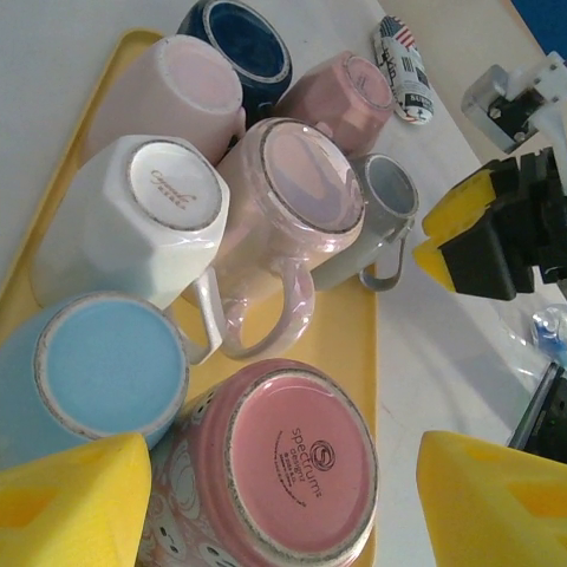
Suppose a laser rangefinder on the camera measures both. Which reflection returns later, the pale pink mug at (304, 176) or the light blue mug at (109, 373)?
the pale pink mug
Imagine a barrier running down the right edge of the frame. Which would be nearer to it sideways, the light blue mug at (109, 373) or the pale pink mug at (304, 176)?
the pale pink mug
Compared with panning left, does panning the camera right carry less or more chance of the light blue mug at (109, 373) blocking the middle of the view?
less
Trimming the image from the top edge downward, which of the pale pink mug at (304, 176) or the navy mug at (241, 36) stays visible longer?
the pale pink mug
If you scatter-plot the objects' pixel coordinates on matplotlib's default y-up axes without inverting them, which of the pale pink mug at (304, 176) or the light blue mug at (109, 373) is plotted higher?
the light blue mug
